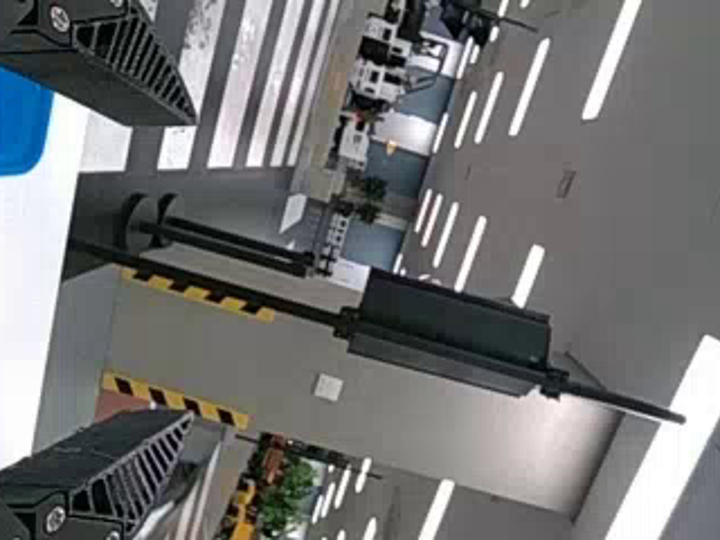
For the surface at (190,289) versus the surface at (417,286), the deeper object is the surface at (190,289).
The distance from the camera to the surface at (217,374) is 244 cm.
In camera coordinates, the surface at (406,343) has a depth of 165 cm.
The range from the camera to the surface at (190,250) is 259 cm.
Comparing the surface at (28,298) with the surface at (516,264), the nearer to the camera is the surface at (28,298).
